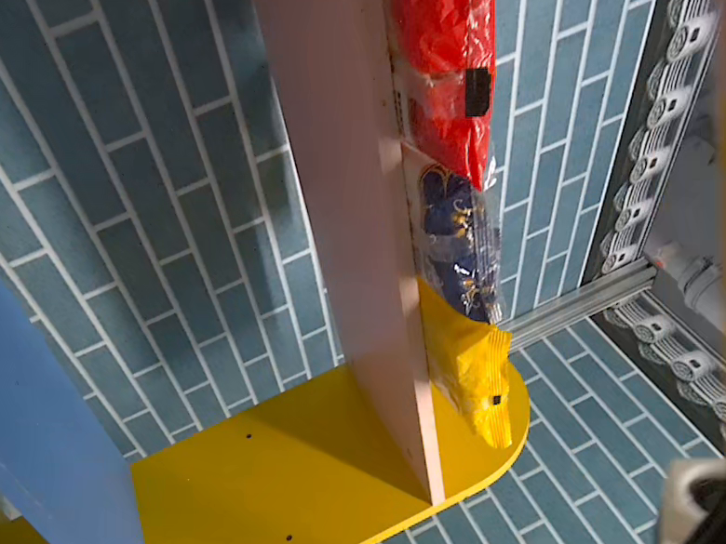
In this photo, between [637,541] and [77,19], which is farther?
[637,541]

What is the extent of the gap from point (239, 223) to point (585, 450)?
1.810ft

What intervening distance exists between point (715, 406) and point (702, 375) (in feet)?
0.170

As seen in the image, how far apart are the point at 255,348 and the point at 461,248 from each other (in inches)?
19.54

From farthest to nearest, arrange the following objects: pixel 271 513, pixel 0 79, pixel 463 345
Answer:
pixel 271 513
pixel 0 79
pixel 463 345

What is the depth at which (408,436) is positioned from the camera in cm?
53.1

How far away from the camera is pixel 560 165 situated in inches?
32.93

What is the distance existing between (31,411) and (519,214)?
25.17 inches

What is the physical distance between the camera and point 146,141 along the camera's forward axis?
572 mm

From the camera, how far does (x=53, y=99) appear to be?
1.697 ft

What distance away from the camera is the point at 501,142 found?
2.500ft

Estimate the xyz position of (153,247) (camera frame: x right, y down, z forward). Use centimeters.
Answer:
(-21.4, -1.7, 63.3)

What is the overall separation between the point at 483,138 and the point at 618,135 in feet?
2.033

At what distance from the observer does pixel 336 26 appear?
13.70 inches

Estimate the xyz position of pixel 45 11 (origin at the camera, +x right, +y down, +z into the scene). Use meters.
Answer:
(-0.234, -0.171, 0.484)

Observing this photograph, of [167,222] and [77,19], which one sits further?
[167,222]

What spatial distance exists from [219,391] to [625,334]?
0.619 meters

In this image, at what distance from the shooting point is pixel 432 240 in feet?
1.121

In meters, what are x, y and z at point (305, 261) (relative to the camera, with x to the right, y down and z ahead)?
(-0.070, -0.004, 0.737)

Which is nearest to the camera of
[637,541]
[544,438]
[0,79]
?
[0,79]

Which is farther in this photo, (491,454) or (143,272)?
(143,272)

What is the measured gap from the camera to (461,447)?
566mm

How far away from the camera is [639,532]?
0.771 m
